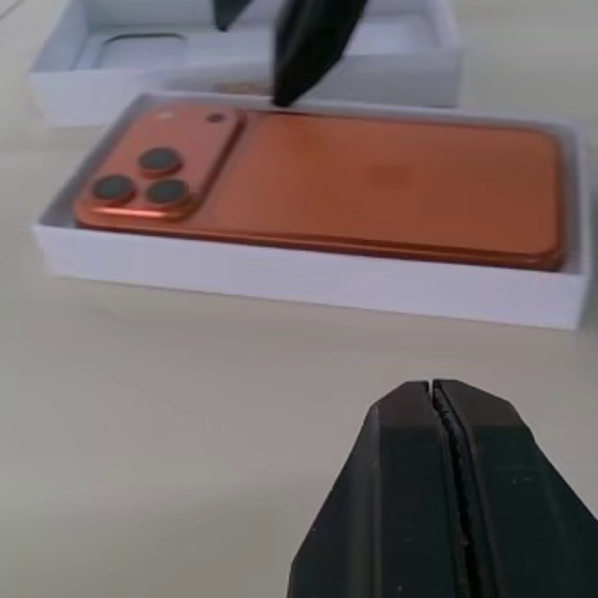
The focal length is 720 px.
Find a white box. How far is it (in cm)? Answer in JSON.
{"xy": [122, 42], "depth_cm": 34.2}
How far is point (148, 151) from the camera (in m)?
0.245
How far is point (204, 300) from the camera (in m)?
0.227
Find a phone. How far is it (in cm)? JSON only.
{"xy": [402, 188], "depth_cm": 23.3}
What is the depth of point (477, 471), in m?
0.071
